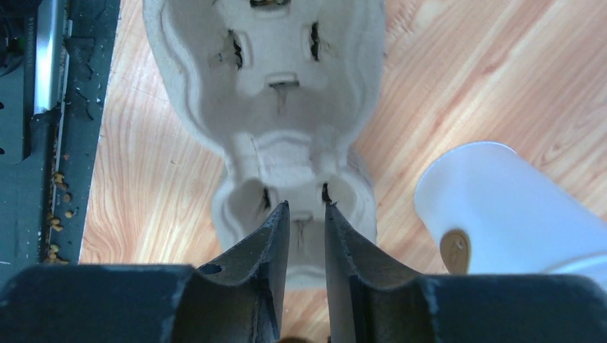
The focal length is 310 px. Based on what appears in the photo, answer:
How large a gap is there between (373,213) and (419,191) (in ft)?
0.38

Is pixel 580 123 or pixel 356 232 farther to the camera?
pixel 580 123

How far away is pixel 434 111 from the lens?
255 mm

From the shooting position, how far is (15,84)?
21.2 centimetres

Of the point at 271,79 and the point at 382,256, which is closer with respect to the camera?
the point at 382,256

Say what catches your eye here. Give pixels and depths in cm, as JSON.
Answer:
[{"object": "white cup", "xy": [502, 206], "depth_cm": 21.4}]

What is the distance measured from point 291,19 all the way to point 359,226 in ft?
0.42

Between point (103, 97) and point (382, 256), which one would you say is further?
point (103, 97)

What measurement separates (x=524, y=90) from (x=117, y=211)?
1.218 feet

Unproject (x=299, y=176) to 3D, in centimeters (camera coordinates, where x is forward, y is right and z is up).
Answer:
(17.7, -0.5, -0.1)

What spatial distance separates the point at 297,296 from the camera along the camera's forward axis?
1.225ft

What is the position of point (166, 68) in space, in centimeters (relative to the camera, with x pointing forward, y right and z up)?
(14.0, -6.5, 4.9)

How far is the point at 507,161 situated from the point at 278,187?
0.630 ft

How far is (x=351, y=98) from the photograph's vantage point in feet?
0.51

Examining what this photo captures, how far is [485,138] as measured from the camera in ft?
0.90

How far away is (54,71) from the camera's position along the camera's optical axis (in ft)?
0.72

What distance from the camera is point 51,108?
0.23 m

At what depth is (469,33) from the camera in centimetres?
22.4
